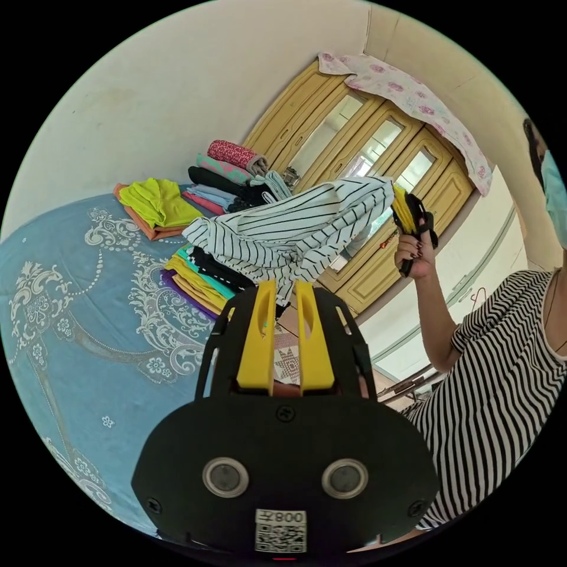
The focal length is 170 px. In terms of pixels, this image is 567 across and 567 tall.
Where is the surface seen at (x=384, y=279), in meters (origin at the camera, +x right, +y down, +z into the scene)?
(0.978, -0.100, 1.489)

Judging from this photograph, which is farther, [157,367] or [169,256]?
[169,256]

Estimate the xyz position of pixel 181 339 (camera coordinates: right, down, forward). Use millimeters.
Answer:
(-282, 135, 385)

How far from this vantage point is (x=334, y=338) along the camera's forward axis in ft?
0.26

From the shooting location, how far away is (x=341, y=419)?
4.5 centimetres

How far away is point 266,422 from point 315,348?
0.133 ft

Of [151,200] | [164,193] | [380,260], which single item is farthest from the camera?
[380,260]

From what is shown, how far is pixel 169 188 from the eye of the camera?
65.7 cm

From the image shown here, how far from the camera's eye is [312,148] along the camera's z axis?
41.57 inches

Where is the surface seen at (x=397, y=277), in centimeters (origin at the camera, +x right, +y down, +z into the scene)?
(110.3, -12.3, 143.4)

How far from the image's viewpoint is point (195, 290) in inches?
18.88

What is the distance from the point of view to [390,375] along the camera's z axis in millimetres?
1953

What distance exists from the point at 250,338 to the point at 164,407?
0.37 meters

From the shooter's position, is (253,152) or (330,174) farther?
(330,174)

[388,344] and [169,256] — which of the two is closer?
[169,256]

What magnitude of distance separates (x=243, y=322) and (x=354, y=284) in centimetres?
169.1

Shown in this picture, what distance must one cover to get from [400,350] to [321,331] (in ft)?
7.51

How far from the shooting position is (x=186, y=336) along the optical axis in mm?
399

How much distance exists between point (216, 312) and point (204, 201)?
804 millimetres

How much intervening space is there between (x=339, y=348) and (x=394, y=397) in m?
1.22

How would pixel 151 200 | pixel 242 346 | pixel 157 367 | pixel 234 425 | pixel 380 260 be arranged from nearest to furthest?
pixel 234 425, pixel 242 346, pixel 157 367, pixel 151 200, pixel 380 260

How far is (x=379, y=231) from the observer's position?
50.77 inches

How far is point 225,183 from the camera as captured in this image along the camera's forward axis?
0.85 m
